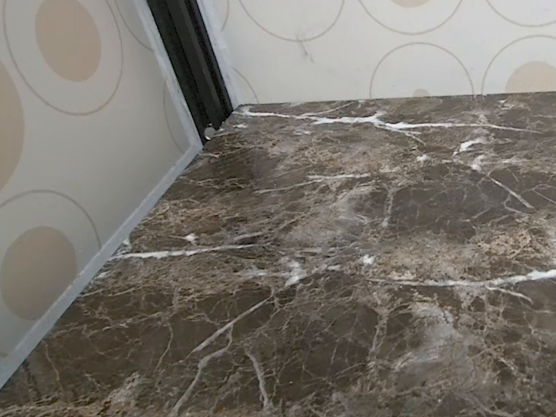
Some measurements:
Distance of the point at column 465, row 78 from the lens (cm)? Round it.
Around 46 cm

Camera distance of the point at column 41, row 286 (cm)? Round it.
Around 42 cm

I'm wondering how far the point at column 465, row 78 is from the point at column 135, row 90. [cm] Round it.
Around 29 cm

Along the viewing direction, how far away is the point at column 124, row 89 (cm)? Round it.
Around 49 cm

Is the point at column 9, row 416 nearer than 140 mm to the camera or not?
No

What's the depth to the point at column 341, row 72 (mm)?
Around 506 mm

